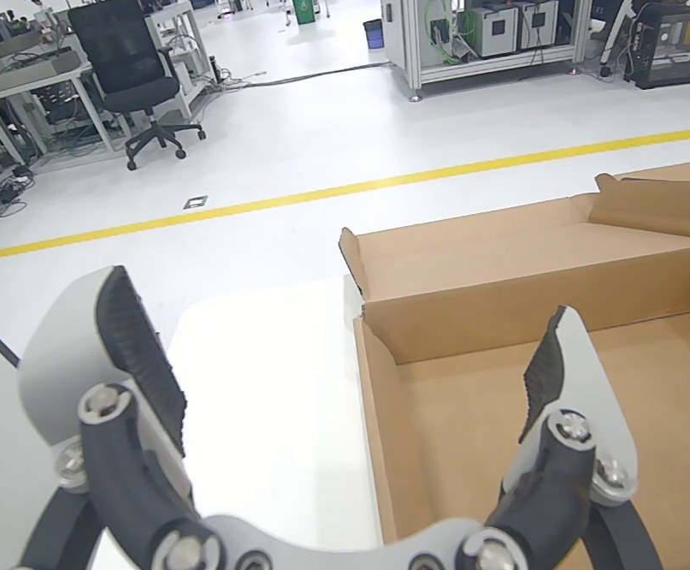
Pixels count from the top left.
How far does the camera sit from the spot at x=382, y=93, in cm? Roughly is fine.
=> about 303 centimeters
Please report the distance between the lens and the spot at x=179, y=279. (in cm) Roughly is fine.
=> about 174 centimeters
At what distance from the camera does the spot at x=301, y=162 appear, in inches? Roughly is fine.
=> about 95 inches
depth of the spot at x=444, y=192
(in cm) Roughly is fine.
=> about 192 centimeters
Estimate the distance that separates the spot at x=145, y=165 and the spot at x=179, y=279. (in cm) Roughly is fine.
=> about 150 centimeters
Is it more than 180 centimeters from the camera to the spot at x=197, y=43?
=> yes
